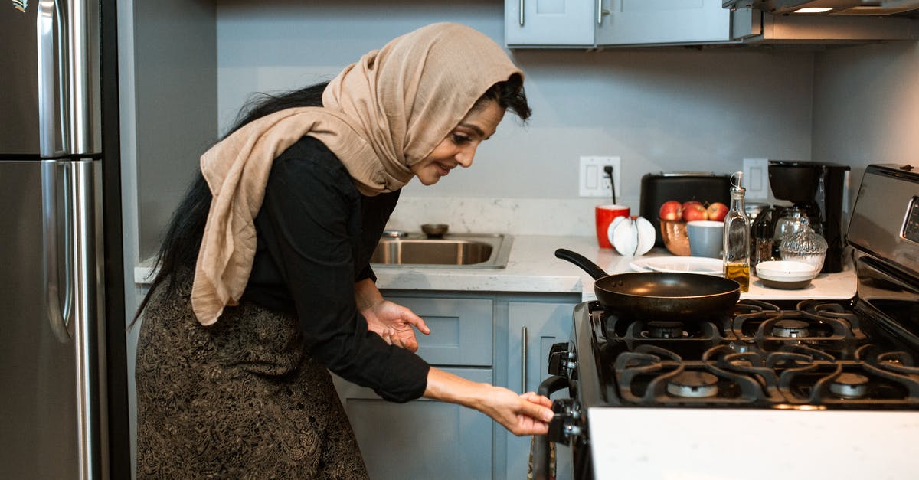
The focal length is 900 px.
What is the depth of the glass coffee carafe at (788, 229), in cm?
195.0
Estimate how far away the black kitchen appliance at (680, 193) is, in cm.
232.2
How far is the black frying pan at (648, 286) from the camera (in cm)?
143.5
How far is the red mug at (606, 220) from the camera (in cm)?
234.4
